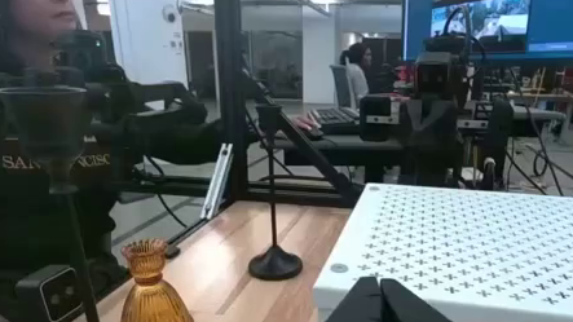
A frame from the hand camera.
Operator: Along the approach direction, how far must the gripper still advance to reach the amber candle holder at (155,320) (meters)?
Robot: 0.226m
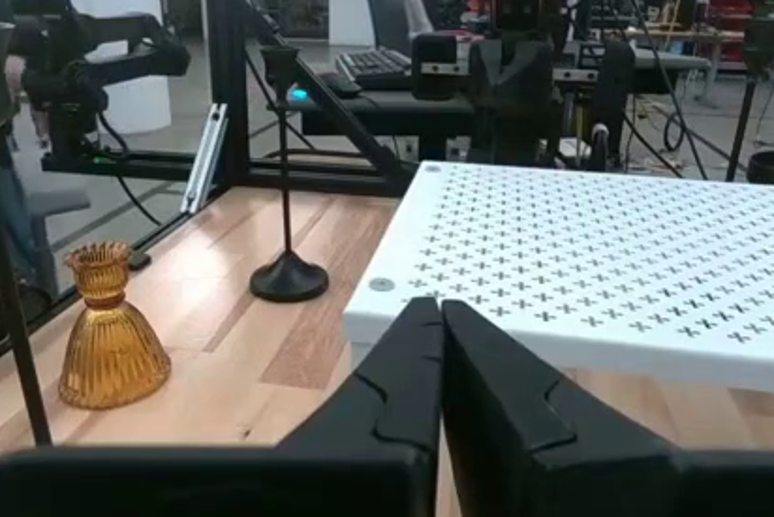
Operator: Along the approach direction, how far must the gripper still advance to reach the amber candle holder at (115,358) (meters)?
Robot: 0.225m
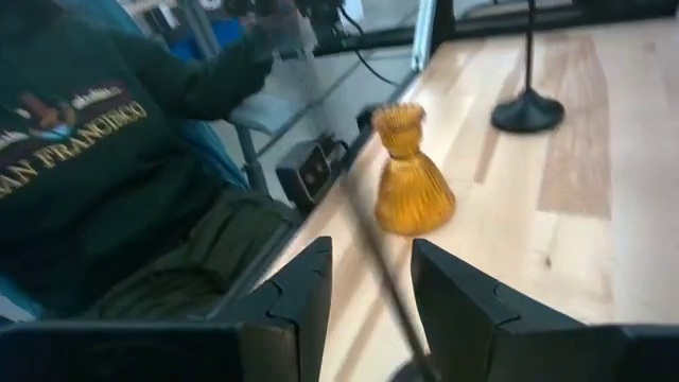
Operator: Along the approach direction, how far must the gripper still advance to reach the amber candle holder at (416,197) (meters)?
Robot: 0.155m
